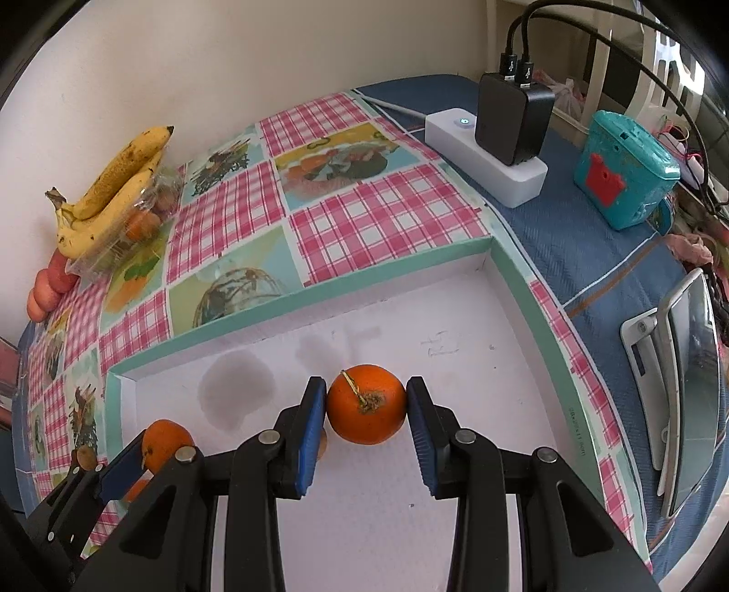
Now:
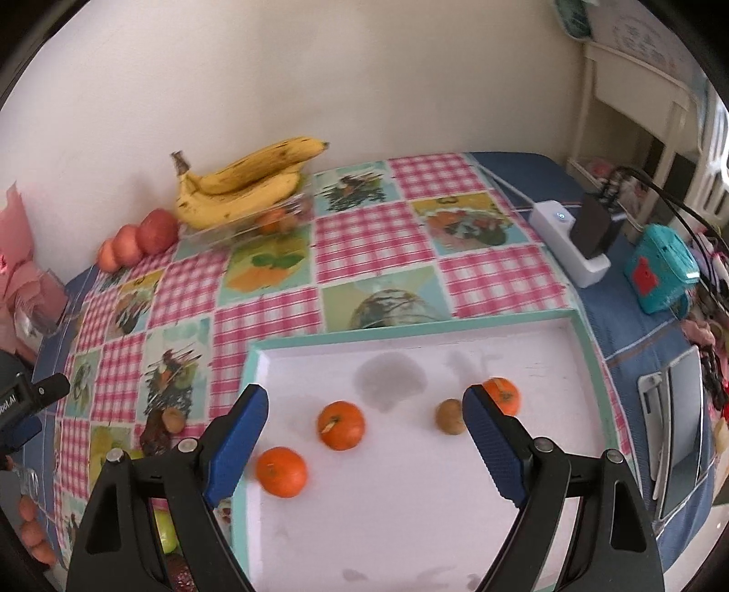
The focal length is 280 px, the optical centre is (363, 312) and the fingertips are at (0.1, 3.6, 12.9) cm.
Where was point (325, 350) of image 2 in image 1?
[169, 363]
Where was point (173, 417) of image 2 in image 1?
[84, 456]
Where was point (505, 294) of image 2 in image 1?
[383, 237]
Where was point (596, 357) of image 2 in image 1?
[541, 305]
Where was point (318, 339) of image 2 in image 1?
[158, 350]
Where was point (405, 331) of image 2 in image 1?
[238, 320]
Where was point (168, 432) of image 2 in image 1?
[85, 470]
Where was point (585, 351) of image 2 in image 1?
[520, 299]
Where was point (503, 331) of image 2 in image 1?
[381, 293]
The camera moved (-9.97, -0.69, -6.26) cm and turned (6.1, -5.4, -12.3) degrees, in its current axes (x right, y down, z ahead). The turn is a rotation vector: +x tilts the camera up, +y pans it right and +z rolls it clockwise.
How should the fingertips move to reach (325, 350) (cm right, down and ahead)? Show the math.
Same point in image 1: (169, 363)
Lens distortion: too large to triangulate
Depth ≈ 23.9 cm
Right of the camera = (x - centre x) × depth / focal length = (325 - 363) × 23.9 / 280 = -3.2 cm
Down from the camera = (y - centre y) × depth / focal length = (350 - 312) × 23.9 / 280 = 3.2 cm
From the fingertips = (right, down, depth) - fingertips = (-3.2, 3.2, 23.9) - (0.1, 3.6, 12.9) = (-3.3, -0.4, 11.0) cm
Between the fingers? no
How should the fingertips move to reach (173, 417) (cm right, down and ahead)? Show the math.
Same point in image 1: (84, 456)
Lens distortion: too large to triangulate
Depth ≈ 21.3 cm
Right of the camera ≈ -18.5 cm
Down from the camera ≈ 10.2 cm
From the fingertips = (right, down, depth) - fingertips = (-18.5, 10.2, 21.3) - (0.1, 3.6, 12.9) = (-18.6, 6.6, 8.4) cm
Between the fingers? no
